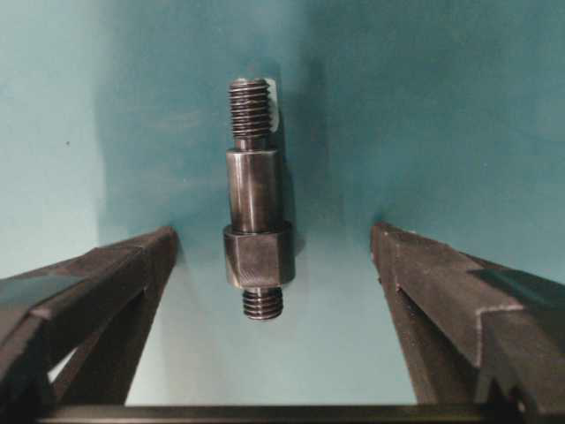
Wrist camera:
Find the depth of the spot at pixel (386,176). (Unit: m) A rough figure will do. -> 0.17 metres.
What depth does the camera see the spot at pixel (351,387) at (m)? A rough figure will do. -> 0.19 metres.
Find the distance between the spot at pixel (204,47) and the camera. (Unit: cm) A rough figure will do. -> 15 centimetres.
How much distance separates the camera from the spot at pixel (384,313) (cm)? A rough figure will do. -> 18 centimetres.
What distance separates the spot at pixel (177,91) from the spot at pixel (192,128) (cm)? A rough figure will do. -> 1 centimetre.
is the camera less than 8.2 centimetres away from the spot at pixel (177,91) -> Nope.
